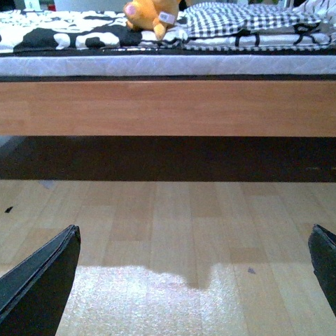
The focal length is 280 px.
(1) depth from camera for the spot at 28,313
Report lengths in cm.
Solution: 7.1
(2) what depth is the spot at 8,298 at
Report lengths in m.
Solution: 0.066
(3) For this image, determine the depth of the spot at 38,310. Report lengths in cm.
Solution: 7.4
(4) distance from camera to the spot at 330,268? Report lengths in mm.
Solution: 90
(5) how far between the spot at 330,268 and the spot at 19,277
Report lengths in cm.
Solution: 9.4
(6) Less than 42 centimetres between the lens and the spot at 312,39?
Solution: No
